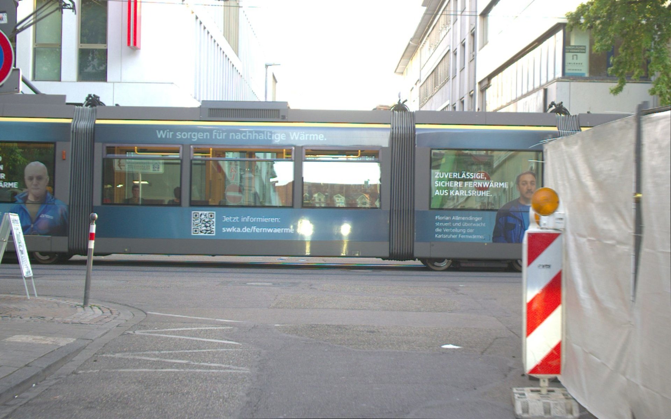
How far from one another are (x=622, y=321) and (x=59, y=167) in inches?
749

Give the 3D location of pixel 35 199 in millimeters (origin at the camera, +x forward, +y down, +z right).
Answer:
(24368, -118, -6071)

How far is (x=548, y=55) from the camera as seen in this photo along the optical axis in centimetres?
3982

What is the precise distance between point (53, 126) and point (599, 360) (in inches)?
739

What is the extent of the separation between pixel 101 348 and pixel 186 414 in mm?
3550

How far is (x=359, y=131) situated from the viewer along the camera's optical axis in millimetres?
24627

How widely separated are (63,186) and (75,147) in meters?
0.84

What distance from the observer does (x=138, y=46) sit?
3506 centimetres

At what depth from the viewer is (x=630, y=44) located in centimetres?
3156

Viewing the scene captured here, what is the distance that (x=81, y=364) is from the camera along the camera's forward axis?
11.0 meters

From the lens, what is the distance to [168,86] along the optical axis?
35.1m

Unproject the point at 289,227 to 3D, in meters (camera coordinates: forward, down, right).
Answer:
(24.47, 0.46, -0.89)

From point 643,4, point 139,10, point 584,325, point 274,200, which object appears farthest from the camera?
point 139,10

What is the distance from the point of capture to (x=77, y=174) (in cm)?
2452

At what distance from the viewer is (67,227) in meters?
24.5

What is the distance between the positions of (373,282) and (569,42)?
16.2 meters

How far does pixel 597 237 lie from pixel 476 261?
16.8m

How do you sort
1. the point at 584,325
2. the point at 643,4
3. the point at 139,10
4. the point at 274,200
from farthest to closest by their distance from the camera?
the point at 139,10
the point at 643,4
the point at 274,200
the point at 584,325

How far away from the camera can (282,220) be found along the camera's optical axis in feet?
80.3

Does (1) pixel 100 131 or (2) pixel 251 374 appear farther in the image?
(1) pixel 100 131

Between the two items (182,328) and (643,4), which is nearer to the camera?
(182,328)

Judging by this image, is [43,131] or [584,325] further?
[43,131]

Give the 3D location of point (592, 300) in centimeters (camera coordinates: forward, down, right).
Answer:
(786, 62, 170)
